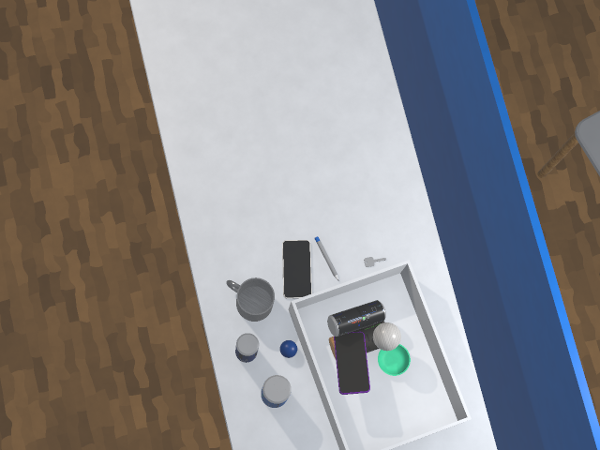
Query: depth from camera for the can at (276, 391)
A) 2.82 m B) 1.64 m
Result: A
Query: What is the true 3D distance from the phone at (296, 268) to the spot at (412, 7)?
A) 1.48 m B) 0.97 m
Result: B
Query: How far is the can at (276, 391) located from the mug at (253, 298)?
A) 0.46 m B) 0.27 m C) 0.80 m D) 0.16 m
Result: B
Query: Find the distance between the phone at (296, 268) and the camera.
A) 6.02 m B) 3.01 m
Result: B
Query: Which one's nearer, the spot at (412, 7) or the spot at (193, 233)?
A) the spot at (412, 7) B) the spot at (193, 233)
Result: B
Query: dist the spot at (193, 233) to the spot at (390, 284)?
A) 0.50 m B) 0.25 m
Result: A
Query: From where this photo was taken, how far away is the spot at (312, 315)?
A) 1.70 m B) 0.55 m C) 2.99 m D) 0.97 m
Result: C
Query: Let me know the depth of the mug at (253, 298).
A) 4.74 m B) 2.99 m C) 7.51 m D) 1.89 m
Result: B
